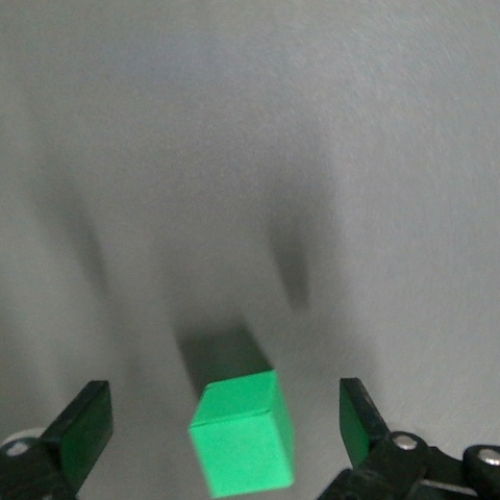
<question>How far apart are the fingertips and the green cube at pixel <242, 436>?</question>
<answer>1.3 centimetres.</answer>
